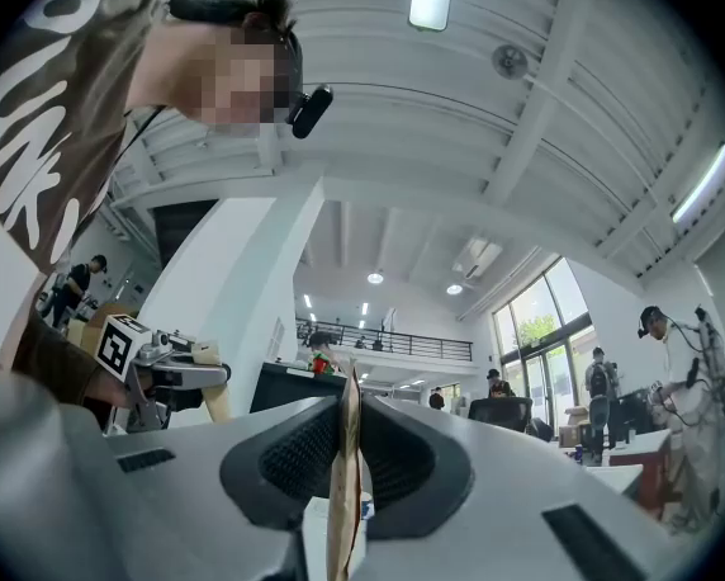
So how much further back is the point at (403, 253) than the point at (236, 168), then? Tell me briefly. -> Approximately 17.9ft.
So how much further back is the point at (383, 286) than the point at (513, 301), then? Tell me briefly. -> Approximately 7.8ft.
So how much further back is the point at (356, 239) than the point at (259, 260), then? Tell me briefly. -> Approximately 19.5ft.
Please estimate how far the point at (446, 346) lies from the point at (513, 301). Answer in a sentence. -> It's about 9.5ft.
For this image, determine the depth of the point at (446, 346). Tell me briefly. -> Somewhere near 22.6ft.
